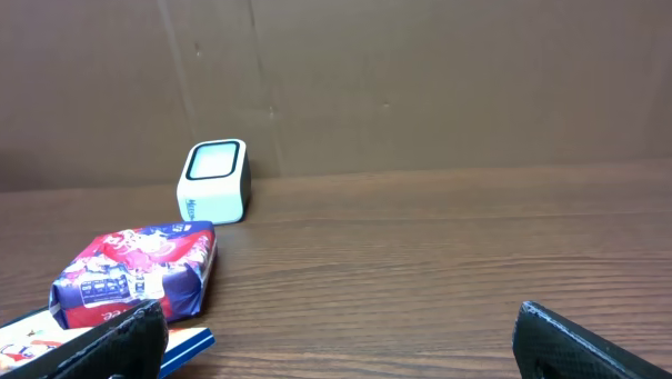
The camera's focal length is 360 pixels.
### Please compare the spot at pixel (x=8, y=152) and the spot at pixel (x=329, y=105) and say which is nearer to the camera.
The spot at pixel (x=329, y=105)

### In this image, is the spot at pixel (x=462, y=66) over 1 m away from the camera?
No

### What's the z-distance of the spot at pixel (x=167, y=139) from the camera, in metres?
Approx. 0.65 m

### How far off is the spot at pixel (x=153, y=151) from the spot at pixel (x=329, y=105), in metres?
Approx. 0.34 m

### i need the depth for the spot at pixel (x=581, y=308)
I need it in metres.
Approx. 0.32 m

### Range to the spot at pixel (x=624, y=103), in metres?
Approx. 0.55 m

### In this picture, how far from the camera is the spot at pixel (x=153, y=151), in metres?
Approx. 0.66 m

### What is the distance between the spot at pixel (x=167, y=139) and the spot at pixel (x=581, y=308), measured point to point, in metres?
Approx. 0.65 m

